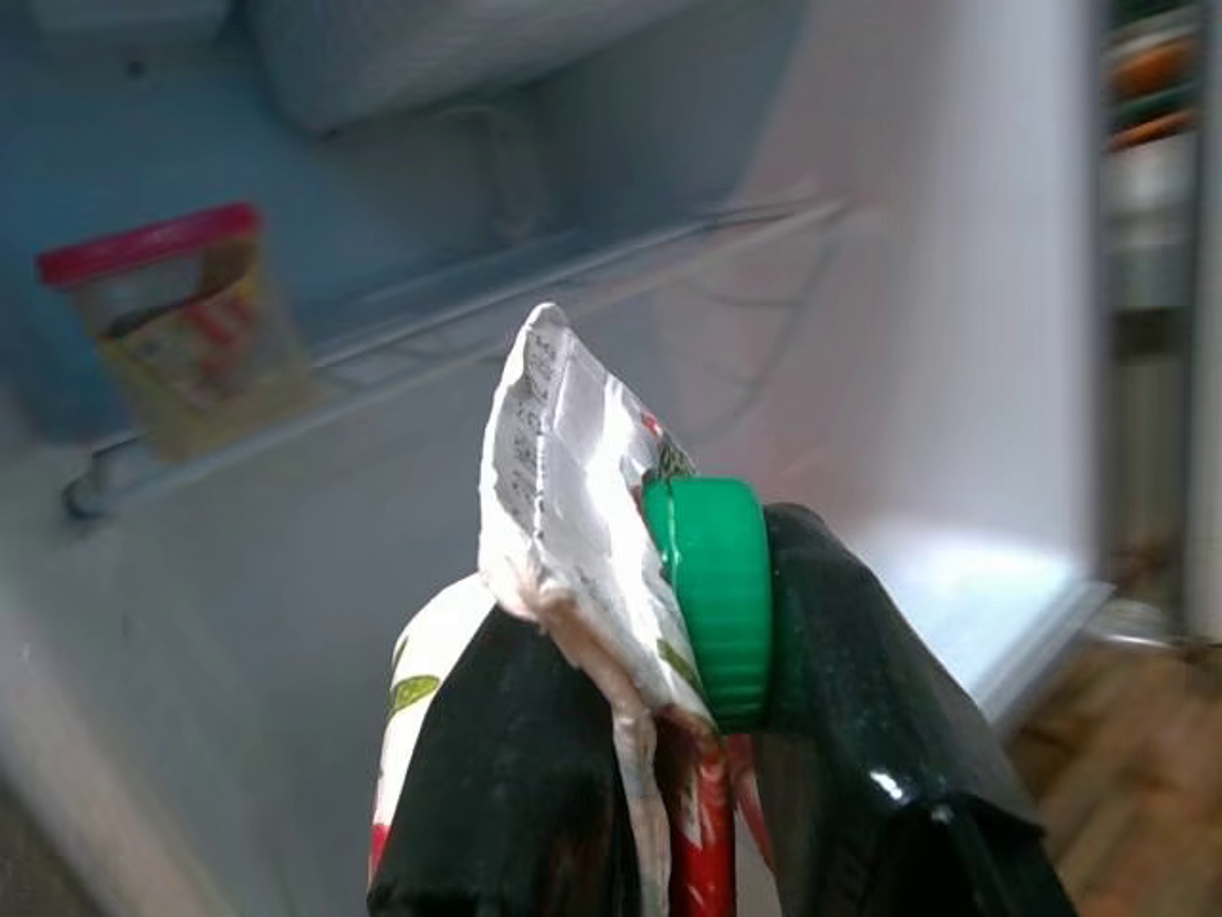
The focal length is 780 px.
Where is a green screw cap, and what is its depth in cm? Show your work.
Pixel: (707, 520)
Opposite edges: (691, 478), (765, 695)
Size in the image = √((765 − 691)² + (695 − 478)²) = 229 px
Actual size ≈ 2.3 cm
Depth = focal length × actual size ÷ size in the image = 780 × 2.3 ÷ 229 = 7.8 cm
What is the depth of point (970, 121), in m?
0.309
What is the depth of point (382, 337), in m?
0.369
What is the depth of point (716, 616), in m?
0.071
